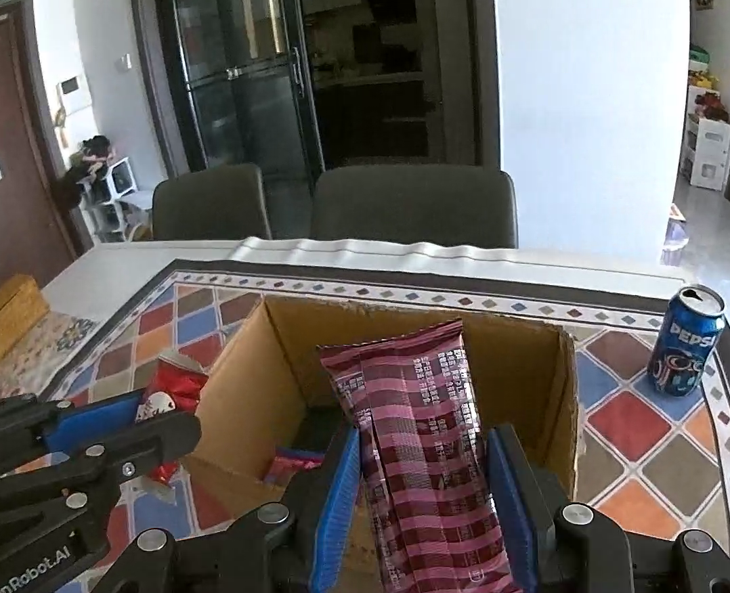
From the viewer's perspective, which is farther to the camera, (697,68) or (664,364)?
(697,68)

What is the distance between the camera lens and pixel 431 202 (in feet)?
2.27

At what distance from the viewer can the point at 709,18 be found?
2.05 m

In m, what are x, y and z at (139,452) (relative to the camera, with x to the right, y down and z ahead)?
(-0.080, 0.051, 0.122)

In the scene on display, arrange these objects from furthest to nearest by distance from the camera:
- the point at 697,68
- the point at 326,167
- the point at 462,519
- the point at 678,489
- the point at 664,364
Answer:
the point at 697,68
the point at 326,167
the point at 664,364
the point at 678,489
the point at 462,519

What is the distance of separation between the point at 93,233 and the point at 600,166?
2.53 metres

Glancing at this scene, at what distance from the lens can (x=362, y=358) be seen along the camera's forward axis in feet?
0.41

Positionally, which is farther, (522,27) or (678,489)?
(522,27)

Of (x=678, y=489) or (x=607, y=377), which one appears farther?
(x=607, y=377)

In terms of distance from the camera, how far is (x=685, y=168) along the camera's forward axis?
2.59m

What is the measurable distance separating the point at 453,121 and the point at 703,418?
55.14 inches

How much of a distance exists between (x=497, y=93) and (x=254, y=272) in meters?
0.94

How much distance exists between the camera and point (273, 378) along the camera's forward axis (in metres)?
0.35

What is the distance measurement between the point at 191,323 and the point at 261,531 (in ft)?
1.95

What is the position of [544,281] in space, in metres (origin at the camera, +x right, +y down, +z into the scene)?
(0.251, -0.023, 0.548)

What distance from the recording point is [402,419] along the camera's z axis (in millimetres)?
115

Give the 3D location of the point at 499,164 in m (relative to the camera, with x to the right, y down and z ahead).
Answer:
(0.430, -0.440, 1.278)

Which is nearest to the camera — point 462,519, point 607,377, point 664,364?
point 462,519

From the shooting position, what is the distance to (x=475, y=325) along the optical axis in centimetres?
27.0

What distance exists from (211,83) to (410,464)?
1992 mm

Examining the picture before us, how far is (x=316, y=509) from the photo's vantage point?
0.08m

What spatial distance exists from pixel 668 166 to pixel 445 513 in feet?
4.62

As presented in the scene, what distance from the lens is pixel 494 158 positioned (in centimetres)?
127.2
